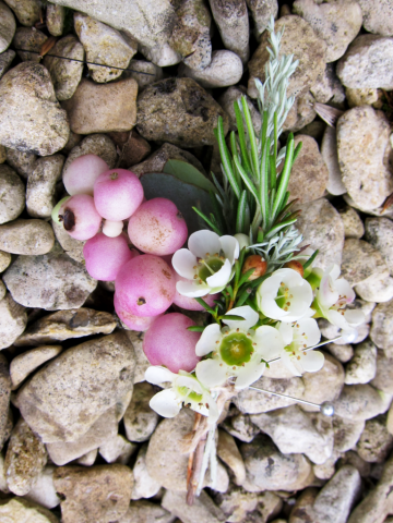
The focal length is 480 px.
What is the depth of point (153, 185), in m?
0.115
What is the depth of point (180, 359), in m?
0.102
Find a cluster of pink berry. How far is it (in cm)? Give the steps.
Pixel: (133, 255)
Endpoints: (83, 157), (190, 368)
Span in pixels = sqrt((190 - 83)^2 + (368 - 157)^2) = 237 px
True span: about 5.2 cm
Distance from the camera = focal length * true span / span in pixels = 480 * 5.2 / 237 = 10.5 cm
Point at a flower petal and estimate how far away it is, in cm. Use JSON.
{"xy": [245, 315], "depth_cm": 9.7}
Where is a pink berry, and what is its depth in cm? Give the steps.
Pixel: (171, 342)
Endpoints: (162, 316), (188, 372)
Span in pixels = sqrt((188 - 162)^2 + (372 - 316)^2) = 62 px
True span: about 1.3 cm
Distance from the camera = focal length * true span / span in pixels = 480 * 1.3 / 62 = 10.1 cm
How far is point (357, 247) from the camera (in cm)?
13.8
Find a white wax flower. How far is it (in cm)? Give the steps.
Pixel: (236, 350)
Endpoints: (197, 375), (272, 327)
Span in pixels = sqrt((272 - 197)^2 + (375 - 327)^2) = 89 px
True span: about 1.8 cm
Distance from the camera = focal length * true span / span in pixels = 480 * 1.8 / 89 = 9.7 cm
